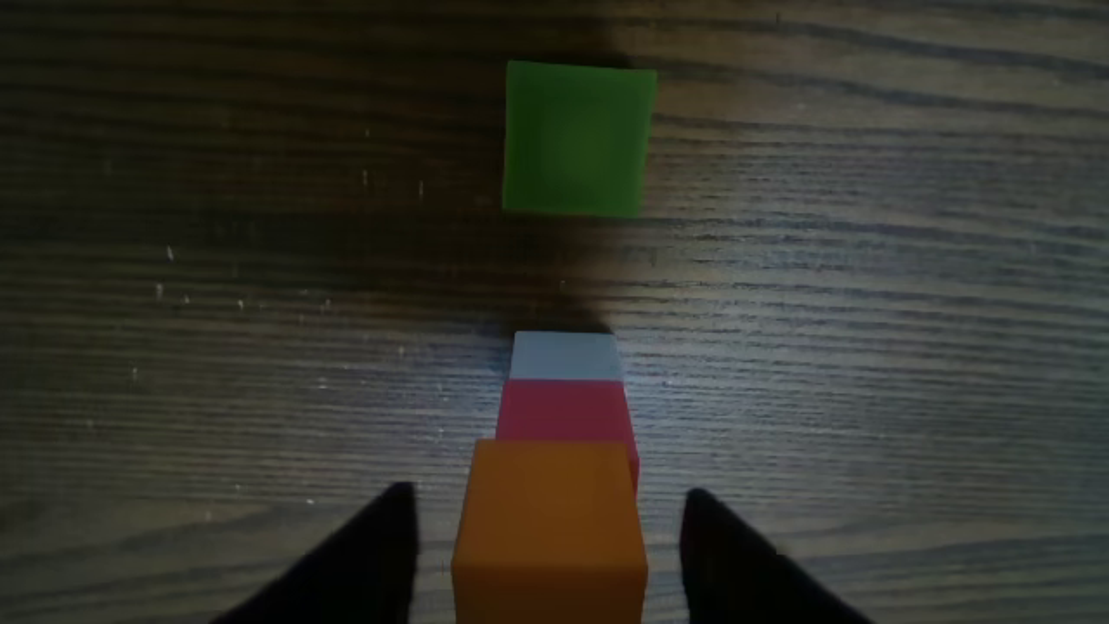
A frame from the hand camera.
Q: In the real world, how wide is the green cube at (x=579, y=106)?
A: 2.5 cm
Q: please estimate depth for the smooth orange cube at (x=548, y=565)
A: 7.3 cm
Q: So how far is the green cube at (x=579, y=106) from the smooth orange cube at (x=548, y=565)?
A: 7.4 cm
